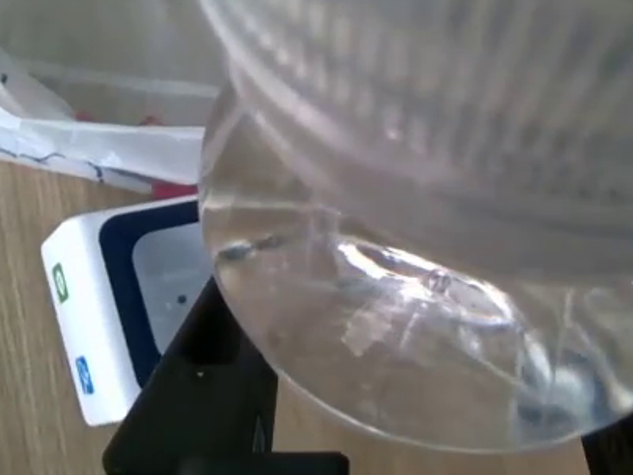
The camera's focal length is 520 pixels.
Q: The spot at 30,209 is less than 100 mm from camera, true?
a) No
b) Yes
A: a
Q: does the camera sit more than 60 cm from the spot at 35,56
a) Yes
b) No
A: b
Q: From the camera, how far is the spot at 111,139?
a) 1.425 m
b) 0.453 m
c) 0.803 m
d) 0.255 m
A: d
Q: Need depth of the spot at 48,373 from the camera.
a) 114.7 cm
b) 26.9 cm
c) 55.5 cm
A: b
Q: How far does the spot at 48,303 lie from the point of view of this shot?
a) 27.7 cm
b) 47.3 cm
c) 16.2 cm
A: a
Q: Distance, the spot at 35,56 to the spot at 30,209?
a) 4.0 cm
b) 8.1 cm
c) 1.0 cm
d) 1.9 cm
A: b
